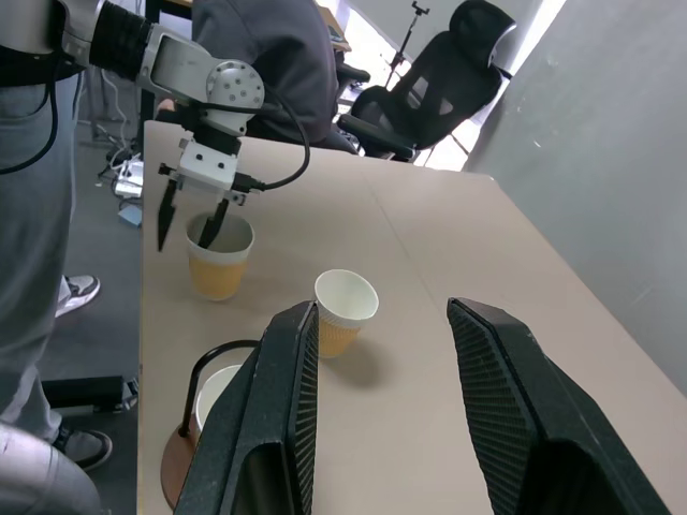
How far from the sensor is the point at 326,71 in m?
1.117

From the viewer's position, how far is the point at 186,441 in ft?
1.210

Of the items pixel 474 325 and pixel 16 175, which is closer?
pixel 474 325

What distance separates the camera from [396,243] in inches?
27.17

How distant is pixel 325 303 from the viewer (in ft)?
1.522

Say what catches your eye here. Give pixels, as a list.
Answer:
- person (269, 54)

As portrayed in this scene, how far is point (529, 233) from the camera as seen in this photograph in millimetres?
871

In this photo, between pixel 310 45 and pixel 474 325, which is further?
pixel 310 45

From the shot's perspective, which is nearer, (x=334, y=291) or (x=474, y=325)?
(x=474, y=325)

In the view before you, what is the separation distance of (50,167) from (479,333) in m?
0.663

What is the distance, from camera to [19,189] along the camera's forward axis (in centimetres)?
55.5

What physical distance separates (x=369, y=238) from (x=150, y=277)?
1.081ft

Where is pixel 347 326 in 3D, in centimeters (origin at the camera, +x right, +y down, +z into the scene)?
(0.8, 7.0, 43.2)

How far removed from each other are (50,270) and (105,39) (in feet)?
1.575

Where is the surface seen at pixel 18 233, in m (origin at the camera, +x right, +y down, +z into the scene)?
(-0.452, -0.034, 0.594)

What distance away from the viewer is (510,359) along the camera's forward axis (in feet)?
0.233

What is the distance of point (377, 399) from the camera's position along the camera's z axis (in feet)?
1.516

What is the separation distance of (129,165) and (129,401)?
1.009 m
